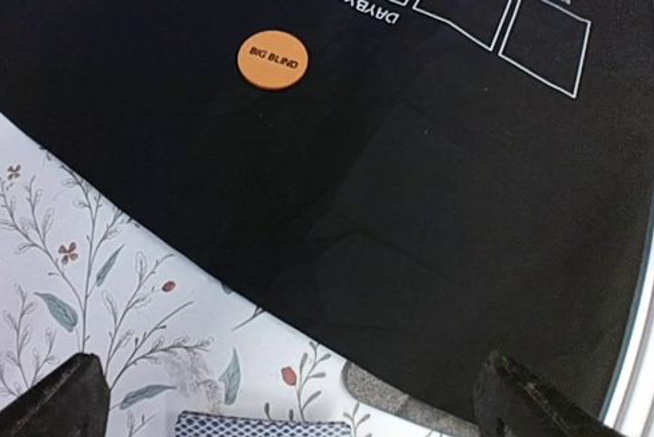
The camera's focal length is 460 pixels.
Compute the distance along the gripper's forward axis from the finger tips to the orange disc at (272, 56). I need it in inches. 10 in
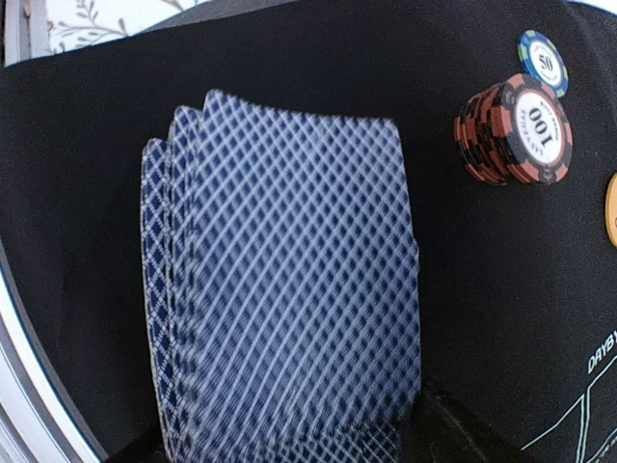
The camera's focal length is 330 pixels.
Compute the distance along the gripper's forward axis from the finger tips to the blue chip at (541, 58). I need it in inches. 4 in
